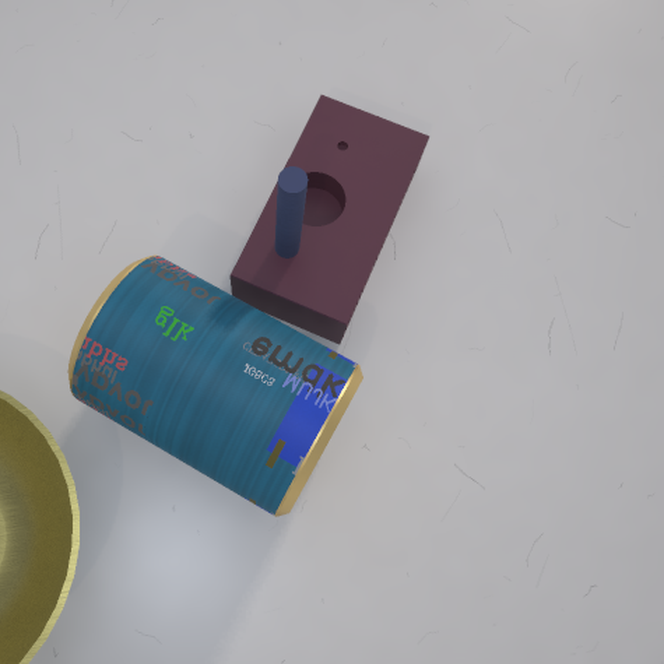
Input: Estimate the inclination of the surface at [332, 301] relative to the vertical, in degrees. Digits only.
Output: 90
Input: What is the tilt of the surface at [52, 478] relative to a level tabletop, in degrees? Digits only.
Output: 55
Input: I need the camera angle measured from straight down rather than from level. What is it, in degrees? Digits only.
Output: 19
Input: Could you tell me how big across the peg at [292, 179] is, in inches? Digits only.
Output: 0.5
